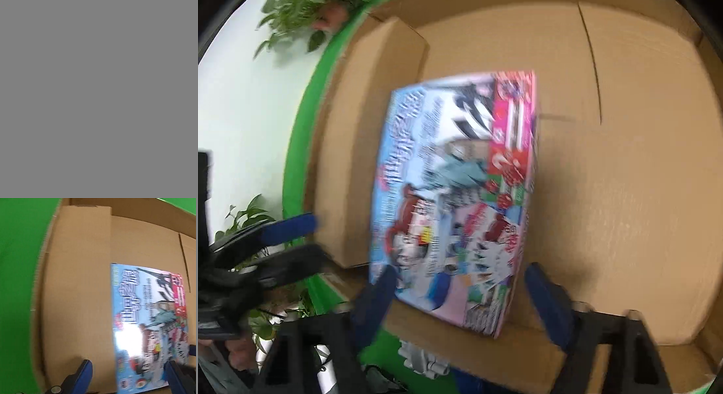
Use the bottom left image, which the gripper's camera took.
(1) Do you think the large open cardboard carton near (x=82, y=294) or the spot at pixel (x=71, y=362) is closer to the camera?
Solution: the spot at pixel (x=71, y=362)
(2) Can you tell how far the spot at pixel (x=130, y=329) is from the camera (m)?
Solution: ~0.164 metres
(3) Measure the large open cardboard carton near (x=82, y=294) to the spot at pixel (x=130, y=329), straight line. Give it in m.
Solution: ~0.072 metres
(4) Out of the spot at pixel (x=36, y=238) and the spot at pixel (x=73, y=367), which one is the farther away?
Solution: the spot at pixel (x=36, y=238)
(5) Camera-to-spot at pixel (x=155, y=286) range (m)?
Solution: ~0.192 metres
(6) Estimate the true distance between the spot at pixel (x=155, y=286) and the spot at pixel (x=189, y=264). Give it in m.
Solution: ~0.153 metres
(7) dist the spot at pixel (x=36, y=238) to the spot at pixel (x=143, y=218) (m)?
Solution: ~0.235 metres
